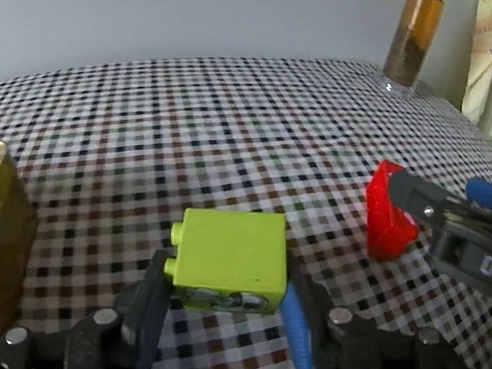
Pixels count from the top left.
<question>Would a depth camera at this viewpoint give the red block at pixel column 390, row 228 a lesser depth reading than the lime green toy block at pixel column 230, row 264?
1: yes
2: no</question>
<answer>2</answer>
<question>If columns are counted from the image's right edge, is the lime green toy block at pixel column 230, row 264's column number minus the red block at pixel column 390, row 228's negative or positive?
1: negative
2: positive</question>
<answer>2</answer>
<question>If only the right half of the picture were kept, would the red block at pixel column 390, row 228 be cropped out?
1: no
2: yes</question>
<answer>1</answer>
